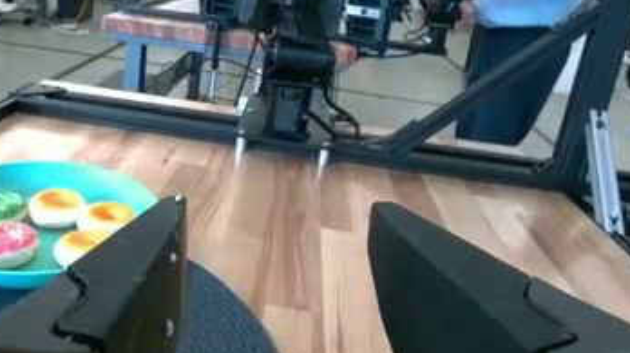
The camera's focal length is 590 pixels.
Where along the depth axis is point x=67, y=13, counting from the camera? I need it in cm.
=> 432.5 cm from the camera.
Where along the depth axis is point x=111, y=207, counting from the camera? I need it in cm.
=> 49.7 cm from the camera.
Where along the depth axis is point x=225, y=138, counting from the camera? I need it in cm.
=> 78.9 cm from the camera.
